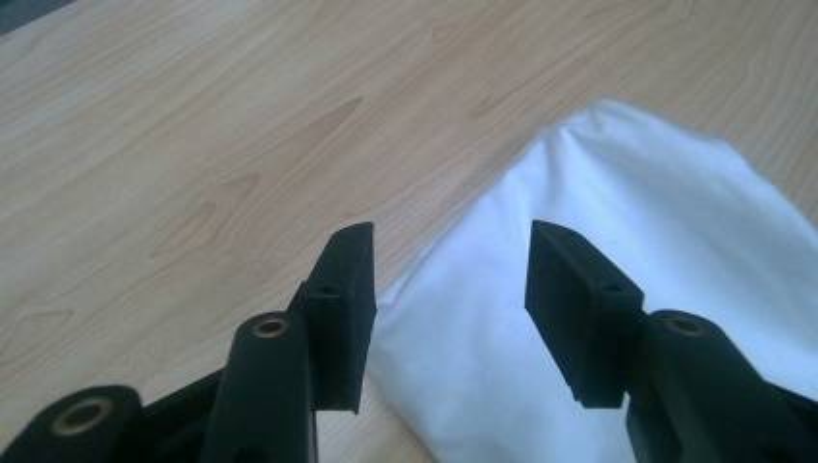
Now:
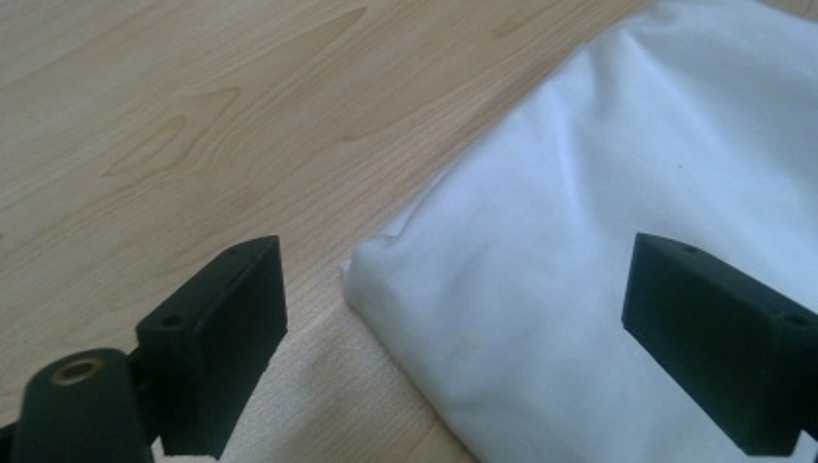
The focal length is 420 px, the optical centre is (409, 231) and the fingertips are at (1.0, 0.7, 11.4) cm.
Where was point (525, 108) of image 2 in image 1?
[494, 193]
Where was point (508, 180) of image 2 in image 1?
[480, 253]
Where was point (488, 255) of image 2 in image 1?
[464, 319]
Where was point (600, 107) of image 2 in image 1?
[551, 192]
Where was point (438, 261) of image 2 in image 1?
[424, 325]
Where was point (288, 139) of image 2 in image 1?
[300, 218]
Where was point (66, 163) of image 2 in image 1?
[119, 247]
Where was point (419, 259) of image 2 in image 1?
[409, 324]
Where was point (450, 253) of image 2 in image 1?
[434, 318]
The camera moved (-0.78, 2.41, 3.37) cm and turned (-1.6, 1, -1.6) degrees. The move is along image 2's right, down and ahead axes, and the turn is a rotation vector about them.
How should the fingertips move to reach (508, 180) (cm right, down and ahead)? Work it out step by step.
Same point in image 1: (480, 253)
Lens distortion: small
With the camera's turn undone = (480, 253) rotated by (1.6, -1, 1.6) degrees = (472, 243)
Parallax in y = 243 − 180 = 63 px
Pixels from centre = 243 − 231 = 12 px
Depth = (focal length × move down − pixels from centre × move ahead) / parallax = (420 × 2.41 − 12 × 3.37) / 63 = (1012.2 − 40.44) / 63 = 971.76 / 63 = 15.4 cm
Right of the camera = (x − centre x) × depth / focal length = (508 − 409) × 15.4 / 420 = 3.6 cm
Down from the camera = (y − centre y) × depth / focal length = (180 − 231) × 15.4 / 420 = -1.9 cm
Offset = (right, down, depth) − fingertips = (3.6, -1.9, 15.4) − (1.0, 0.7, 11.4) = (2.6, -2.6, 4.0) cm
Between the fingers? no
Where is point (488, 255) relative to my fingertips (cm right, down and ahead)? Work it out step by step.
Same point in image 1: (464, 319)
Lens distortion: small
With the camera's turn undone = (464, 319) rotated by (1.6, -1, 1.6) degrees = (454, 308)
Parallax in y = 308 − 255 = 53 px
Pixels from centre = 308 − 231 = 77 px
Depth = (focal length × move down − pixels from centre × move ahead) / parallax = (420 × 2.41 − 77 × 3.37) / 53 = (1012.2 − 259.49) / 53 = 752.71 / 53 = 14.2 cm
Right of the camera = (x − centre x) × depth / focal length = (488 − 409) × 14.2 / 420 = 2.7 cm
Down from the camera = (y − centre y) × depth / focal length = (255 − 231) × 14.2 / 420 = 0.8 cm
Offset = (right, down, depth) − fingertips = (2.7, 0.8, 14.2) − (1.0, 0.7, 11.4) = (1.7, 0.1, 2.8) cm
Between the fingers? no
